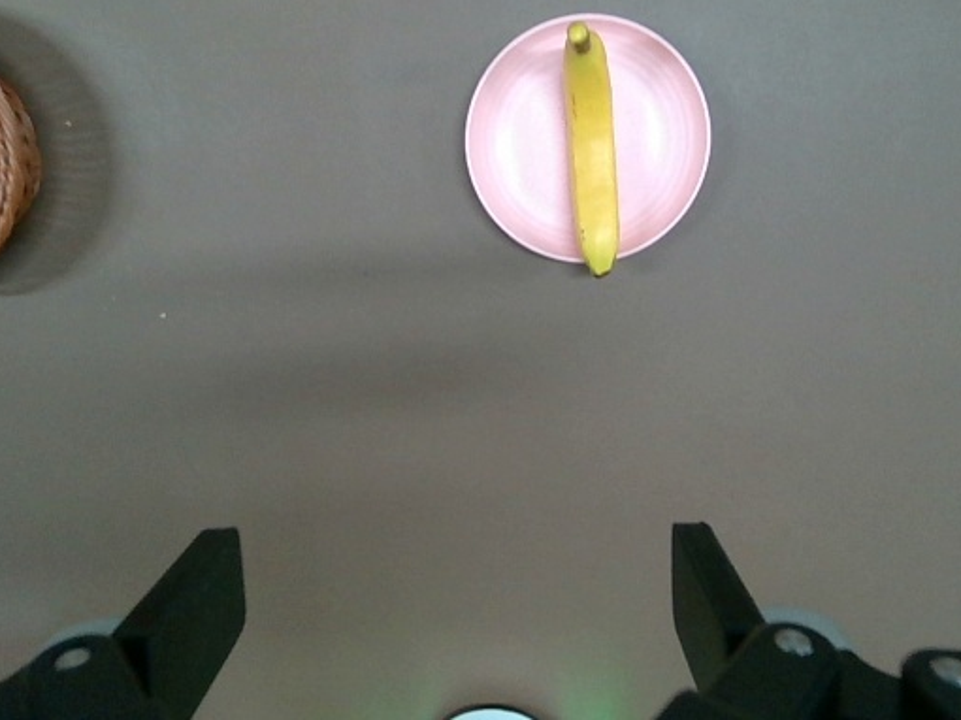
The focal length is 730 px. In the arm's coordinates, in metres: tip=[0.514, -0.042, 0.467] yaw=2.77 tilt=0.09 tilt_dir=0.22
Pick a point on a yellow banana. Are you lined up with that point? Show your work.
Yellow banana: pixel (586, 70)
Where the gripper would land: (528, 249)
Gap right in the picture: about 0.045 m
Gap up in the picture: about 0.142 m
Picture right, in the arm's axes = (cos(yaw), sin(yaw)) = (cos(2.77), sin(2.77)) = (-0.932, 0.363)
Picture up, in the arm's axes = (-sin(yaw), cos(yaw)) = (-0.363, -0.932)
Move = gap right * picture right + gap up * picture up = 0.045 * (-0.932, 0.363) + 0.142 * (-0.363, -0.932) = (-0.093, -0.116) m
Target = tip + move = (0.514, -0.042) + (-0.093, -0.116) = (0.421, -0.158) m
Distance to move = sqrt((-0.093)^2 + (-0.116)^2) = 0.149 m
Lined up (within 0.02 m)? 0.149 >= 0.02, so no
